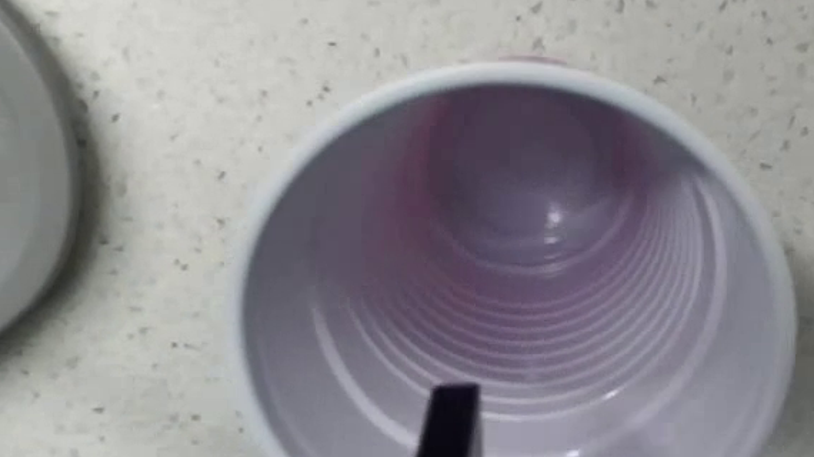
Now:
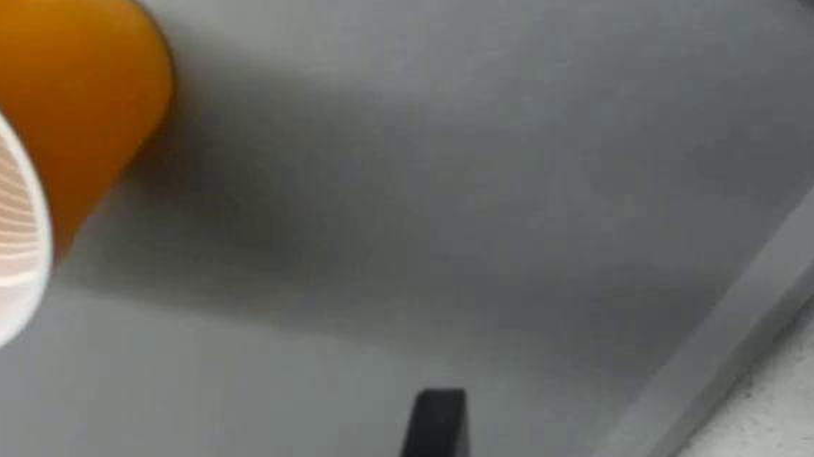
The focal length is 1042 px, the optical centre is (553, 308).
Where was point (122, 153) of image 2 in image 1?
out of view
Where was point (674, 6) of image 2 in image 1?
out of view
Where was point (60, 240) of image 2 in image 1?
out of view
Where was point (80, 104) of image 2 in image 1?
out of view
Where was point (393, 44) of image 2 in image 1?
out of view
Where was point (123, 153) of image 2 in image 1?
out of view
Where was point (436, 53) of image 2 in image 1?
out of view
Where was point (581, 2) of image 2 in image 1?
out of view
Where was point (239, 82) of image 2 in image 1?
out of view
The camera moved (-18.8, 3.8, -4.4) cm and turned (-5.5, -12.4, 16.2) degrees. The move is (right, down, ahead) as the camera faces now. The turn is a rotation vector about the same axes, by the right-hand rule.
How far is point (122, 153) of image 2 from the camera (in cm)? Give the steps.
Same point in image 1: out of view, so can't triangulate
Depth by eye ≈ 31.5 cm
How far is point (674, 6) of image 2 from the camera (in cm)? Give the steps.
Same point in image 1: out of view, so can't triangulate
Depth by eye ≈ 33.2 cm
